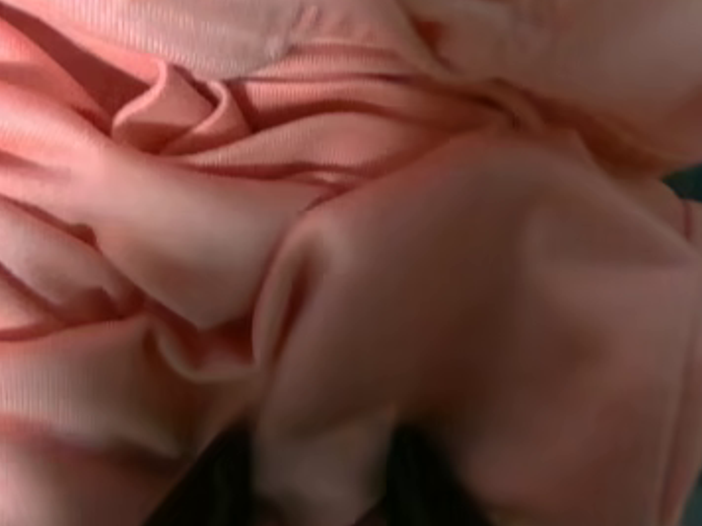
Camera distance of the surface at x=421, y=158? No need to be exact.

85 millimeters

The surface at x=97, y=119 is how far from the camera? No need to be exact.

82 millimeters

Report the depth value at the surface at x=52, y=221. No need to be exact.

82 millimeters

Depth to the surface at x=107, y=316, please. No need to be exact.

84 millimeters

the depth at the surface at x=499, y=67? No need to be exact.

84 millimeters

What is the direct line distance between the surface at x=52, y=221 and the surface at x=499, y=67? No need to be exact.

62 millimeters

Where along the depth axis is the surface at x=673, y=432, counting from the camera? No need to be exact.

92 millimeters

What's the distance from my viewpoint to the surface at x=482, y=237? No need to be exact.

86 millimeters

